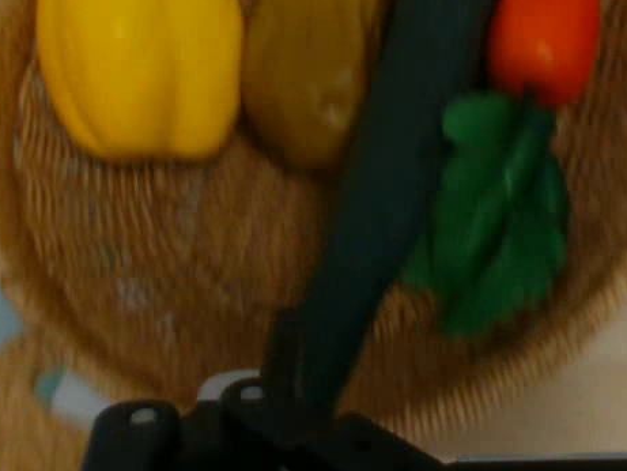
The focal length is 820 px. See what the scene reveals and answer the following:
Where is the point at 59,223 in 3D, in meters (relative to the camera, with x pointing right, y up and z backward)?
(-0.101, 0.005, -0.333)

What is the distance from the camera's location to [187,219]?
1.136 feet

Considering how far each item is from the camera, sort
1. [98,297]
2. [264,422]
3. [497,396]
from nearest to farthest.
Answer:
1. [264,422]
2. [497,396]
3. [98,297]

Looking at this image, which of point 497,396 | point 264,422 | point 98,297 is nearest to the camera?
point 264,422

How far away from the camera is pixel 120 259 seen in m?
0.337

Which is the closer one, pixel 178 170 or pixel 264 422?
pixel 264 422

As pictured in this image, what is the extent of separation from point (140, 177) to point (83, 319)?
2.45 inches

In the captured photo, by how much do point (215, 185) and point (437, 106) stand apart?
0.115 metres

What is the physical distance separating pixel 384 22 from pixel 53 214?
0.493ft

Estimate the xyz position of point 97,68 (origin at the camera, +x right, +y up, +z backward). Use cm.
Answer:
(-7.8, 6.0, -30.1)

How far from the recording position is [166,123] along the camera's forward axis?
0.314 metres

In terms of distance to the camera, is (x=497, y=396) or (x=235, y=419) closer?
(x=235, y=419)

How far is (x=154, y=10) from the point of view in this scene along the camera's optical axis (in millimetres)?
303

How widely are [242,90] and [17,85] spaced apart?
89 millimetres

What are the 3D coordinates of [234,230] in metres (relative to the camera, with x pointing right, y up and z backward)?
(-0.033, 0.002, -0.344)

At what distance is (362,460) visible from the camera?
0.361ft

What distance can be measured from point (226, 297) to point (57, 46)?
115mm

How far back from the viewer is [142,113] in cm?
30.8

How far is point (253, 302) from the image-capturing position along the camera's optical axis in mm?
335

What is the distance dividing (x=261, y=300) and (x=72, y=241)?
7.8 centimetres

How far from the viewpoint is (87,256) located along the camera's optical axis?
334 millimetres

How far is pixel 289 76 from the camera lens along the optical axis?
0.976 feet

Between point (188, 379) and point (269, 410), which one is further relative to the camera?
point (188, 379)
